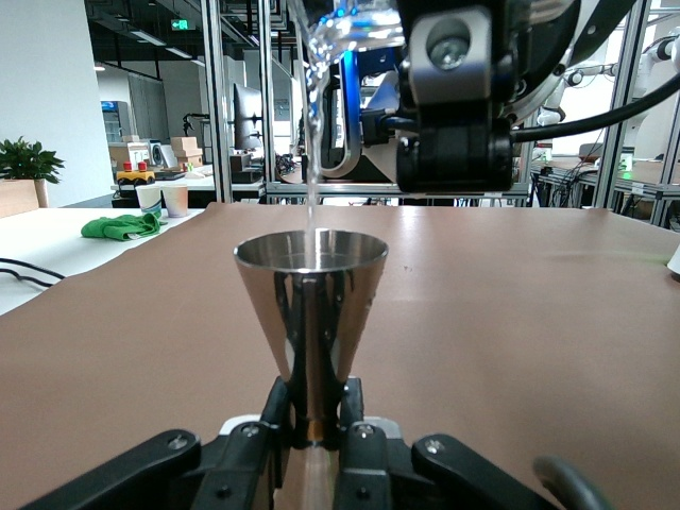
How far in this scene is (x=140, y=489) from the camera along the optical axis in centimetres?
9.8

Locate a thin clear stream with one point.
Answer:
(311,181)

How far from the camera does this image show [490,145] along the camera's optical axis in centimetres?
17.4

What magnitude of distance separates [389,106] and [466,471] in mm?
190

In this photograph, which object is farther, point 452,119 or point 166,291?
point 166,291

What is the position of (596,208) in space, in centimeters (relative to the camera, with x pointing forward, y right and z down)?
(123.6, 76.7, -15.4)

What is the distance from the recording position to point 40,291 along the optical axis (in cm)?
61.1

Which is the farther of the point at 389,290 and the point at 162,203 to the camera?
the point at 162,203

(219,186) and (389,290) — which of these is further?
(219,186)

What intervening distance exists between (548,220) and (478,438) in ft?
2.994

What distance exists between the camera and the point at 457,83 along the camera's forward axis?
0.509 feet

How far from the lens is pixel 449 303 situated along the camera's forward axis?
552 mm

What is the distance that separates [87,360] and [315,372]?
38.8 cm

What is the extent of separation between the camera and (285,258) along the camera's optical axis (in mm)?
138

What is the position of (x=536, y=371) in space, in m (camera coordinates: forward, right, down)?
(0.392, 0.185, 0.107)

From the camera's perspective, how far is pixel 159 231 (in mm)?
1004

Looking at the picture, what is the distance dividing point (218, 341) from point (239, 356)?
0.143ft

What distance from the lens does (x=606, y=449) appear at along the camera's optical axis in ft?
0.969
